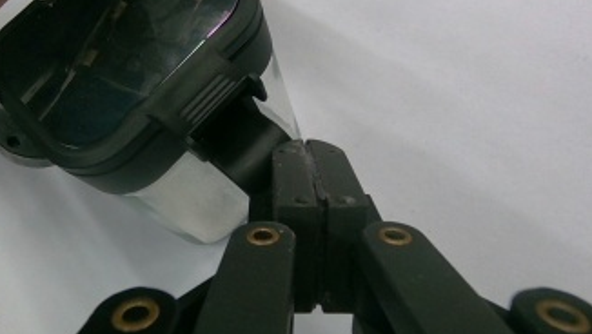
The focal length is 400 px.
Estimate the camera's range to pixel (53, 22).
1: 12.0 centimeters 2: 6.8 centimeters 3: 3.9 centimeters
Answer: 1
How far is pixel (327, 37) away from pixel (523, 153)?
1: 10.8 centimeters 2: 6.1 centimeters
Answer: 1
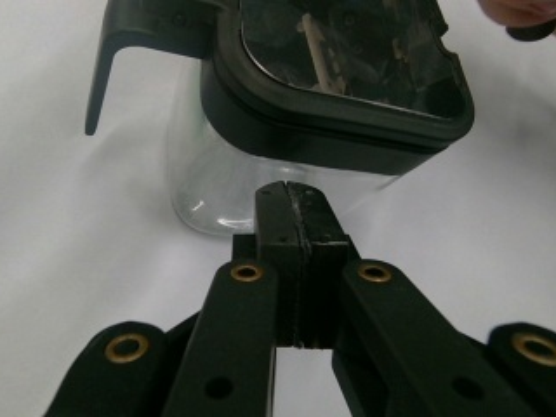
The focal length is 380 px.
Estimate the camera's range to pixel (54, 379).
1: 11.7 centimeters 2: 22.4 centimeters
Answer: 1
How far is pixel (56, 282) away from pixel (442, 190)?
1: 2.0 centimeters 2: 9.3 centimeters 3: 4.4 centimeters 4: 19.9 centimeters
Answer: 4
